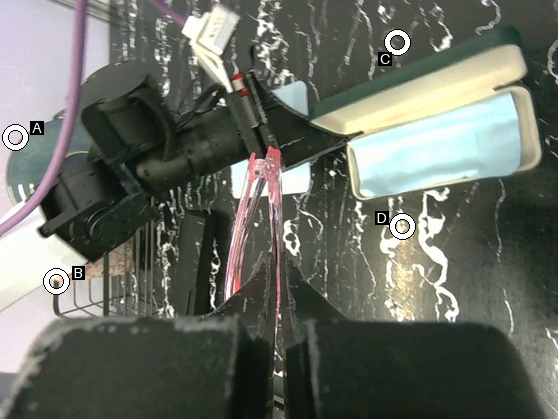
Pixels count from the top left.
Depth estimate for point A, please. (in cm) 67.7 centimetres
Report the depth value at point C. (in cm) 33.5 centimetres
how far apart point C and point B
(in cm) 78.6 centimetres
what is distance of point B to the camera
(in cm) 72.9 centimetres
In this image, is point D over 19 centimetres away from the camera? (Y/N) Y
